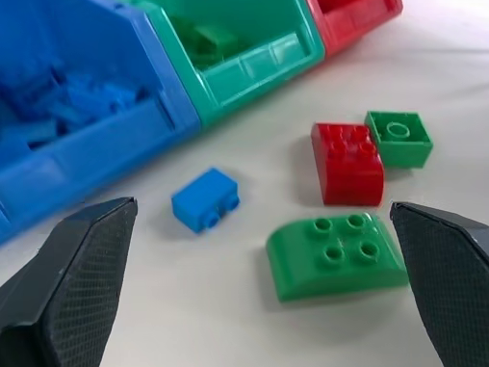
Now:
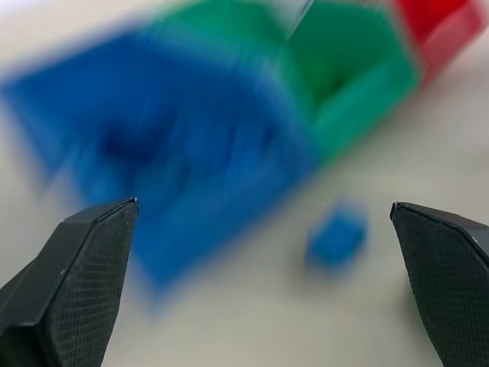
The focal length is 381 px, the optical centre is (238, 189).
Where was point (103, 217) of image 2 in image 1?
on the gripper
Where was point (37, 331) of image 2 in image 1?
on the gripper
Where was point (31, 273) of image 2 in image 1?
on the gripper
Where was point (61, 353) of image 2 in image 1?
on the gripper
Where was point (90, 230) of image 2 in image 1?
on the gripper
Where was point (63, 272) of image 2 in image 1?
on the gripper
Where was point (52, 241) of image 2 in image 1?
on the gripper
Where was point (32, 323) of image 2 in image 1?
on the gripper
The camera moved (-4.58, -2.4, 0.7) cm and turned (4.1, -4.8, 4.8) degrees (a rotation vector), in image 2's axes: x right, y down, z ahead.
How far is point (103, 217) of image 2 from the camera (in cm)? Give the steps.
In image 1: it moves with the camera, so can't triangulate
Estimated depth ≈ 8.1 cm
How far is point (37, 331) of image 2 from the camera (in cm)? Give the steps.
In image 1: it moves with the camera, so can't triangulate
Estimated depth ≈ 5.6 cm
